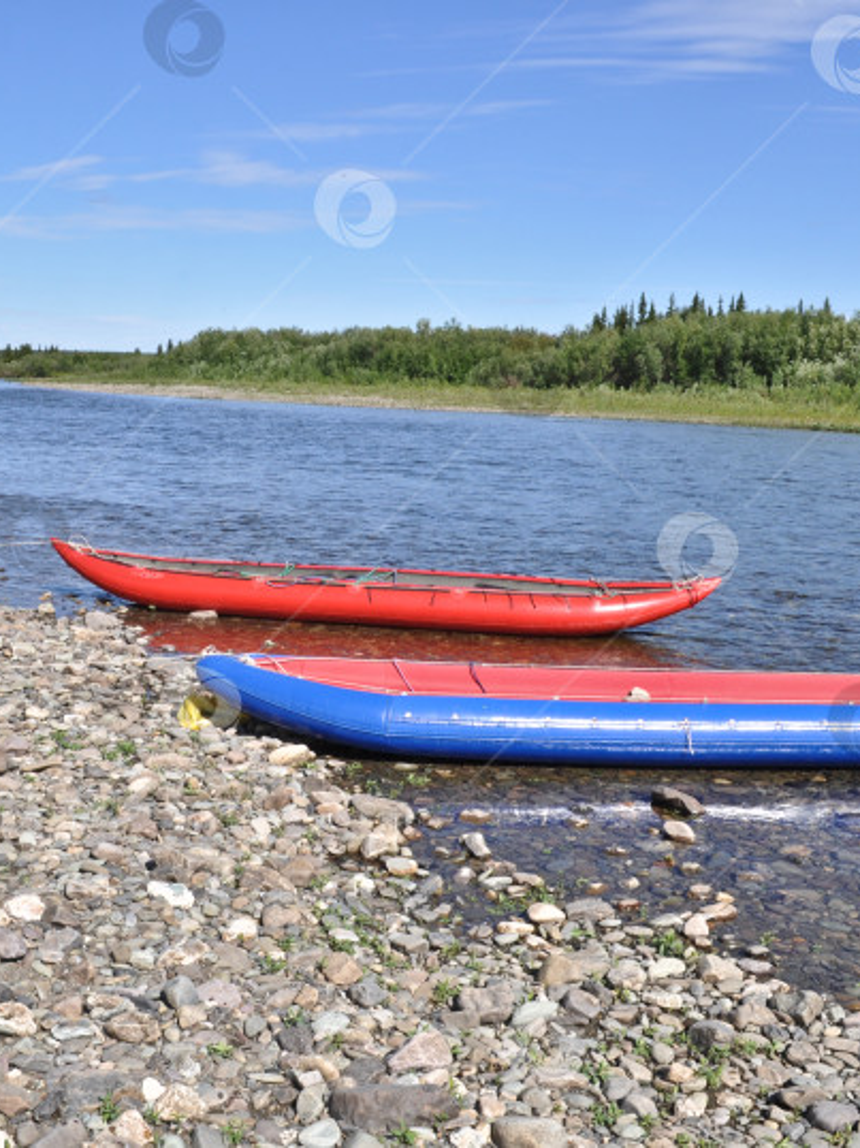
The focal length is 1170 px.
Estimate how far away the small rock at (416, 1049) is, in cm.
700.8
